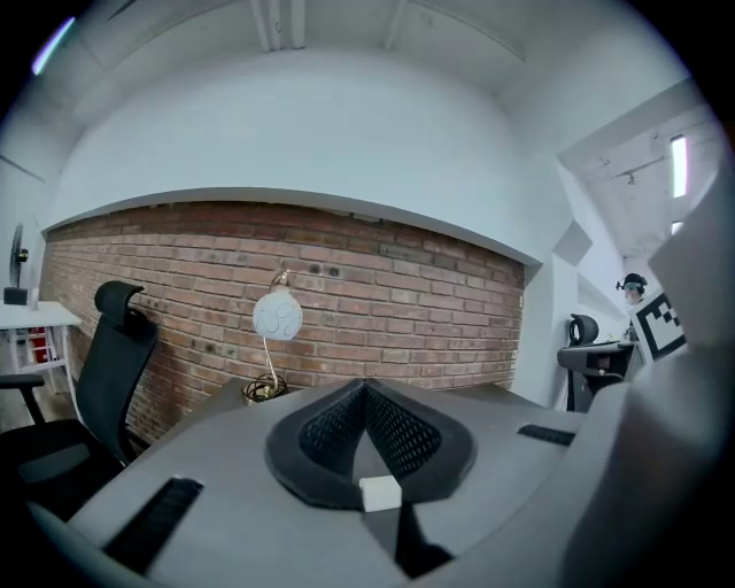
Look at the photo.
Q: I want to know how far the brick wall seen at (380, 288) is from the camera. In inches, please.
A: In this image, the depth of the brick wall seen at (380, 288) is roughly 25.7 inches.
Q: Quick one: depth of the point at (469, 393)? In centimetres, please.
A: The depth of the point at (469, 393) is 63.5 centimetres.
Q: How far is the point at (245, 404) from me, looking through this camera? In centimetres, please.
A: The distance from the camera to the point at (245, 404) is 39.6 centimetres.
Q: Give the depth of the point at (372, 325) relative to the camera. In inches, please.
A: Seen from the camera, the point at (372, 325) lies at a depth of 25.2 inches.
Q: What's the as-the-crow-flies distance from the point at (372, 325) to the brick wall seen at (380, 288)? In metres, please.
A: The Euclidean distance from the point at (372, 325) to the brick wall seen at (380, 288) measures 0.142 metres.
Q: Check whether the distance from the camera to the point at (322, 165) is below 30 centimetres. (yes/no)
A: no
